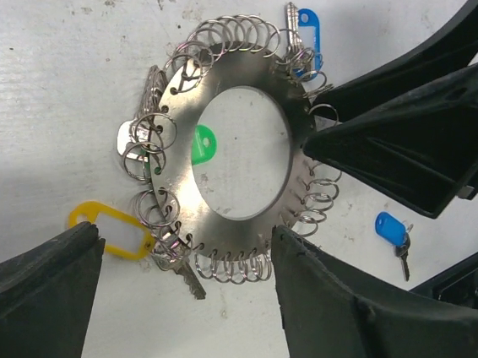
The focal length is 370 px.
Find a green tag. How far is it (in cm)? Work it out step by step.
Position in the image: (204, 138)
Edge pixels: (204, 126), (204, 161)
Apparent size = 161 - 126 = 35 px
Actual size ≈ 2.1 cm
Depth = focal length · actual size / apparent size = 370 · 2.1 / 35 = 22.2 cm
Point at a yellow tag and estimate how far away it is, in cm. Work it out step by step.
Position in the image: (127, 235)
Edge pixels: (70, 213), (152, 247)
Apparent size = √((152 - 70)² + (247 - 213)²) = 89 px
Actual size ≈ 5.0 cm
Depth = focal length · actual size / apparent size = 370 · 5.0 / 89 = 20.8 cm
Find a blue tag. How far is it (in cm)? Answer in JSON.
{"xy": [391, 230], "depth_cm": 33.8}
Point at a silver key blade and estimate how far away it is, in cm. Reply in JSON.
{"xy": [181, 270], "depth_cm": 22.3}
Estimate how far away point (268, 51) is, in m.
0.243
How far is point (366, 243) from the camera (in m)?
0.325
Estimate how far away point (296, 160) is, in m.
0.266
